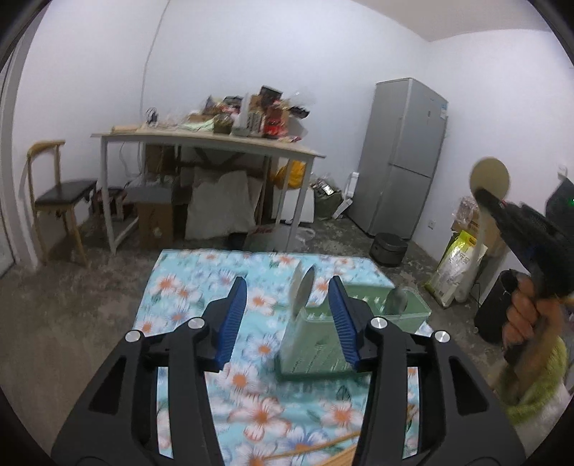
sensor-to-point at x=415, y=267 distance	167 cm
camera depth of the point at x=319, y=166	227 cm
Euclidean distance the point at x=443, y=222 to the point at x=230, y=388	231 cm
